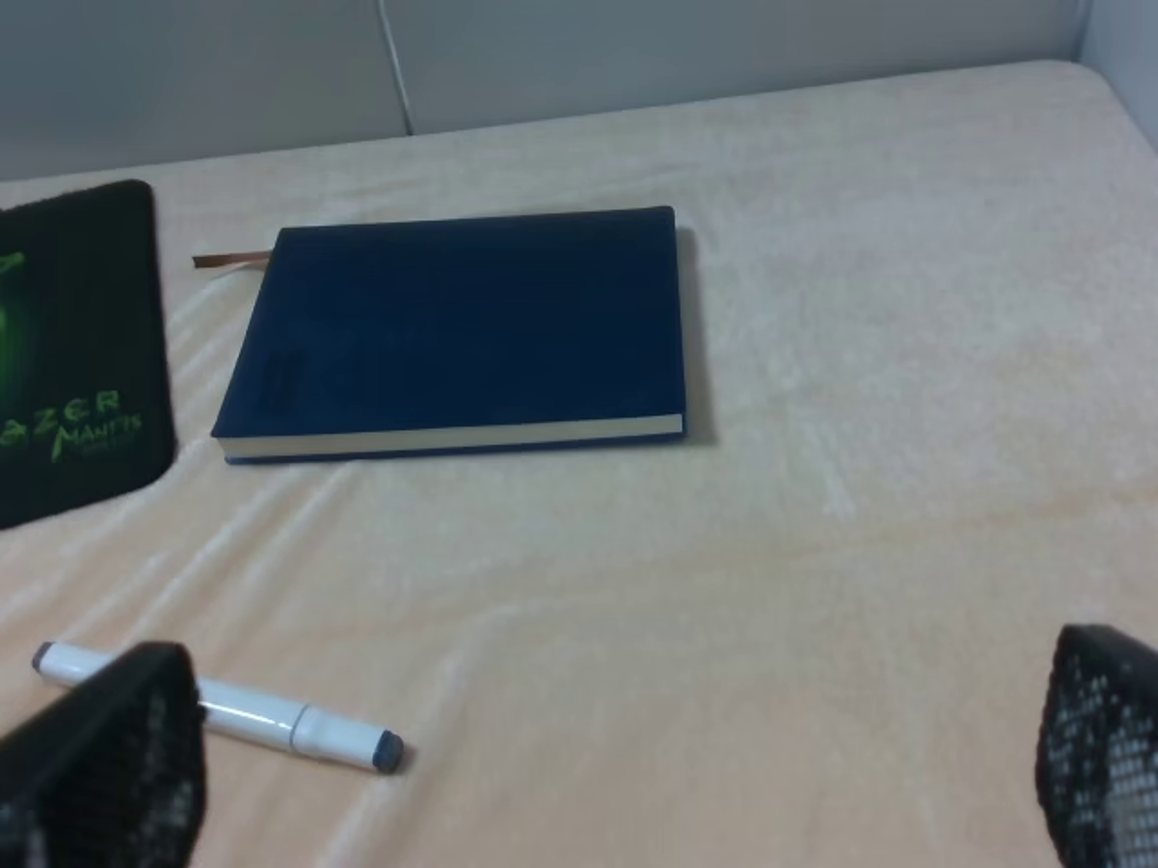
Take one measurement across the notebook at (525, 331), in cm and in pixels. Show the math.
Physical size ≈ 20.8 cm
Endpoints: (243, 347), (679, 323)
Apparent size = √((679 − 243)² + (347 − 323)²) = 437 px
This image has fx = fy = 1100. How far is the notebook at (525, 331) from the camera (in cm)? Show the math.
Distance from the camera = focal length × physical size / apparent size = 1100 × 20.8 / 437 = 52.4 cm
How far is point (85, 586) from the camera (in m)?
0.460
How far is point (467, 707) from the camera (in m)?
0.404
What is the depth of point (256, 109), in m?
0.671
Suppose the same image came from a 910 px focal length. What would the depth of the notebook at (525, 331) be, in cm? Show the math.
Distance from the camera = focal length × physical size / apparent size = 910 × 20.8 / 437 = 43.3 cm
